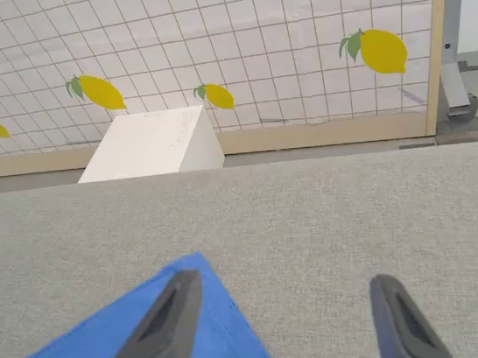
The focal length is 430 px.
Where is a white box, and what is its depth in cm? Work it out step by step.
Position in the image: (154, 143)
Endpoints: (96, 149), (215, 136)
Size in the image = sqrt((215 - 96)^2 + (149 - 136)^2) = 120 px
Physical size ≈ 25.5 cm
Depth = focal length * physical size / size in the image = 430 * 25.5 / 120 = 91.4 cm
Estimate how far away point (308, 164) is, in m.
0.412
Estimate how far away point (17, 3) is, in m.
0.797
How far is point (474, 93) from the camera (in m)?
0.919
